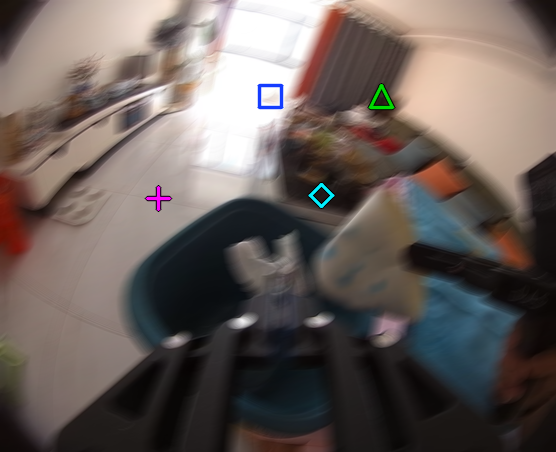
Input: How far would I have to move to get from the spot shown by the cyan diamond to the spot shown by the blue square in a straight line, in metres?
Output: 3.1
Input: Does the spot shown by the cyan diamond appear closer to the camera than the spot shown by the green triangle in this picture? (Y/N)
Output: Y.
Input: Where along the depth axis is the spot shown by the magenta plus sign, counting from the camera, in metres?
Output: 1.2
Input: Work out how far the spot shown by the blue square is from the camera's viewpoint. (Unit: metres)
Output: 3.2
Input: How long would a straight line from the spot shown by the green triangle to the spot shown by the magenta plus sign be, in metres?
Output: 3.7
